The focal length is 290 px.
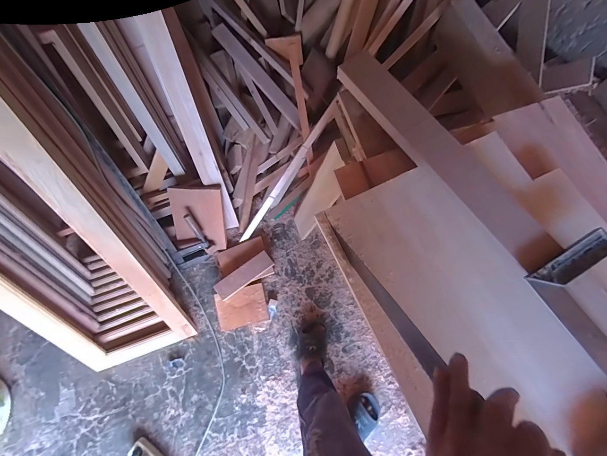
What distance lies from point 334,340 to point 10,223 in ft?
3.868

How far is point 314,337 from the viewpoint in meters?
1.189

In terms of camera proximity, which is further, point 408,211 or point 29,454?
point 29,454

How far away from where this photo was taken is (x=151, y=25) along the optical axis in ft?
2.563

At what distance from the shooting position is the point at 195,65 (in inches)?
45.85

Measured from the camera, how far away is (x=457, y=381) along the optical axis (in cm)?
28.7

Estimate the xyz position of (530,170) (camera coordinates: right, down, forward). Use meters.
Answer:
(0.442, -0.112, 0.569)

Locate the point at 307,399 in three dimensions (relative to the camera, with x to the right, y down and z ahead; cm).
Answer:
(1.2, 48.9, 83.3)

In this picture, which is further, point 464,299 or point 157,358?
point 157,358

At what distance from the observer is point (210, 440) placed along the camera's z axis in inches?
42.48

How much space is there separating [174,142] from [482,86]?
1.083 m

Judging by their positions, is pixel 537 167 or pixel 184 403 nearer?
pixel 537 167

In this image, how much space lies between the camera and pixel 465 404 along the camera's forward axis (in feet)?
0.882

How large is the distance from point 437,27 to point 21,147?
1.135 m

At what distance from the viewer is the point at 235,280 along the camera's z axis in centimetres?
118.4

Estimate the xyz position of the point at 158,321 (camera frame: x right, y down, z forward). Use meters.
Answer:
(-0.544, 0.350, 1.096)

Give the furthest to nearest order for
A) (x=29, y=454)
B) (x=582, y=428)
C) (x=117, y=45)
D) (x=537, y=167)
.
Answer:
1. (x=29, y=454)
2. (x=117, y=45)
3. (x=537, y=167)
4. (x=582, y=428)

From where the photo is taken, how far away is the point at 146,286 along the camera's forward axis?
0.950m

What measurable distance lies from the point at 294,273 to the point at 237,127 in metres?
0.673

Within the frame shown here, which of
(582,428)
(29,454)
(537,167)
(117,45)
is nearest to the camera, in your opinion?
(582,428)

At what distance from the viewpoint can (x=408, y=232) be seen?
54.7 centimetres

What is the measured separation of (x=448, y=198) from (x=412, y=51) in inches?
29.69

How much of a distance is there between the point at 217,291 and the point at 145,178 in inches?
21.34
